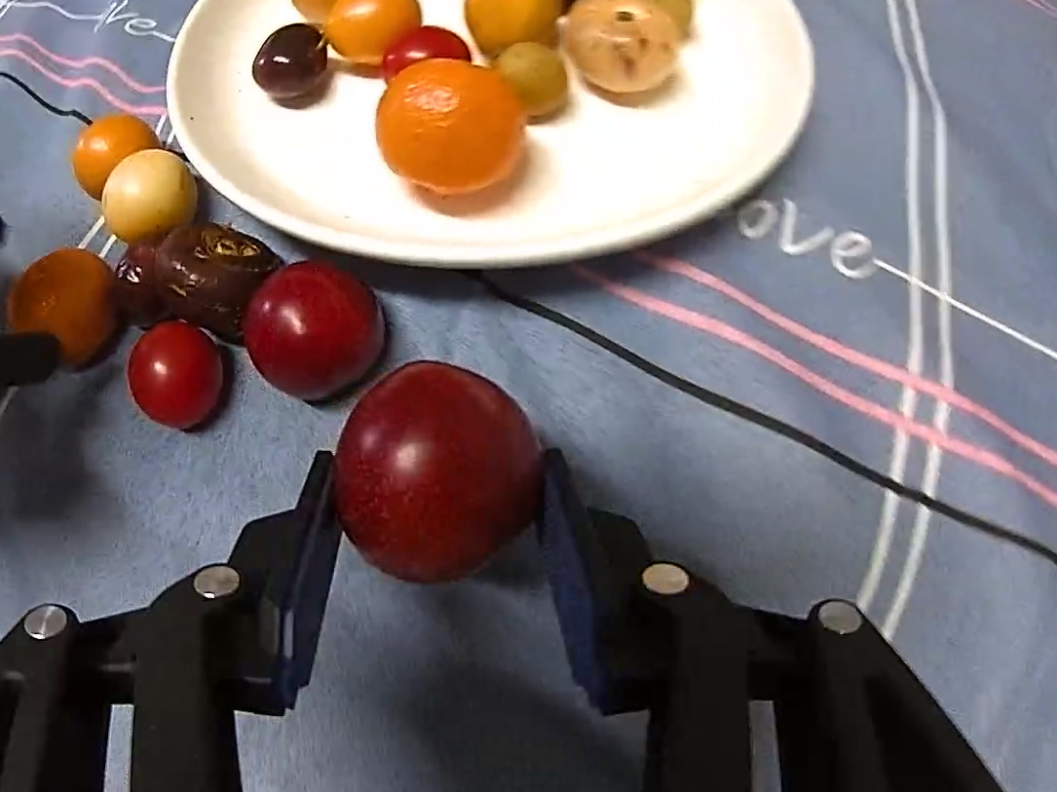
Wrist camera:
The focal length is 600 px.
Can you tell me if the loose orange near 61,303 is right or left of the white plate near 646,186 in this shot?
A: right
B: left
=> B
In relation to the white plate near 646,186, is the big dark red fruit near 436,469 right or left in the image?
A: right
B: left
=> B
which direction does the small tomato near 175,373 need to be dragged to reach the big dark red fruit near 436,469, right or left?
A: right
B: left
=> A
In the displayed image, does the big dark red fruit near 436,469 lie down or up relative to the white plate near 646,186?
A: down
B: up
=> A
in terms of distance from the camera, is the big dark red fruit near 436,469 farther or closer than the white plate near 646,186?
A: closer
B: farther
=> A
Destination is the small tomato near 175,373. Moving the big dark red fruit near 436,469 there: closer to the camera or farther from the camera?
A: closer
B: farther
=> B
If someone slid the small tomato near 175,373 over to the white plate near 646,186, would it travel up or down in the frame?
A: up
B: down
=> A
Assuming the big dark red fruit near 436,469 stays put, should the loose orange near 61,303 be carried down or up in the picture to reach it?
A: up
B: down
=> B
